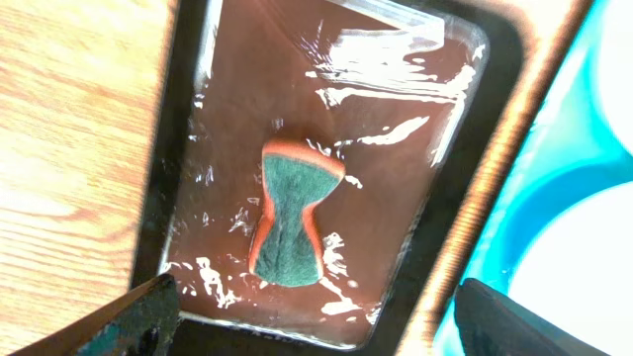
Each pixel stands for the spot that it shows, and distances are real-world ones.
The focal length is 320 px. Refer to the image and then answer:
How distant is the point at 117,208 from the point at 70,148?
4.9cm

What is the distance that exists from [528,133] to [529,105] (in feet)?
0.062

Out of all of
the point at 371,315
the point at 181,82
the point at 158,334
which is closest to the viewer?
the point at 158,334

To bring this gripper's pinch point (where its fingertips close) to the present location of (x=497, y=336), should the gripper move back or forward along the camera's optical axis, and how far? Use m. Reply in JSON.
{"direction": "back", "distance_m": 0.020}

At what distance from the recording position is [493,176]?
230 millimetres

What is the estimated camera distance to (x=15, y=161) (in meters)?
0.217

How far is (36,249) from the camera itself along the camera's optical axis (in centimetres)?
23.6

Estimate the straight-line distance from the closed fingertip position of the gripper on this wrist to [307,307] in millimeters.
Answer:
171

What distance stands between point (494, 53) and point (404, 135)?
0.076 metres

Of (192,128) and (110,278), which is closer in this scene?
(192,128)

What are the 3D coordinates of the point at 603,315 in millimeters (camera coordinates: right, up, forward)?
(235, -113, 262)

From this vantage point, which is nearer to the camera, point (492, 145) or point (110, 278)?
point (492, 145)

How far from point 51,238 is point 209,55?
180 mm

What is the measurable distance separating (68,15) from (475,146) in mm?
267

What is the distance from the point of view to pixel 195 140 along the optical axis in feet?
0.700

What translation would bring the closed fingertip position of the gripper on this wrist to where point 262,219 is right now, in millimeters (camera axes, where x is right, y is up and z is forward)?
(-37, 5, 129)

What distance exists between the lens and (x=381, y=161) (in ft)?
0.724

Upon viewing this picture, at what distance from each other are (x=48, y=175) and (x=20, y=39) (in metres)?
0.087

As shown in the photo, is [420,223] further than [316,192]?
Yes

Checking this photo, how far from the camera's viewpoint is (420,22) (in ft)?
0.641

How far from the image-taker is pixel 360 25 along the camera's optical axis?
19.5 centimetres

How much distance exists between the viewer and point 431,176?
225mm

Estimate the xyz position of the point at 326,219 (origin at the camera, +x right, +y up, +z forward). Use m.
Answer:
(0.007, -0.029, 0.232)

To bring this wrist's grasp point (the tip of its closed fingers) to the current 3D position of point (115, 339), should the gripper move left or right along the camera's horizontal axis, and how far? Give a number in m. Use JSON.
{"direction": "left", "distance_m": 0.041}

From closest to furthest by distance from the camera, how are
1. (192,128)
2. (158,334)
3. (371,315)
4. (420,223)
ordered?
(158,334)
(192,128)
(420,223)
(371,315)

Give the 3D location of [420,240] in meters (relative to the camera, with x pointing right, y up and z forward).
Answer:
(0.075, -0.045, 0.233)

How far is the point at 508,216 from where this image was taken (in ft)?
0.779
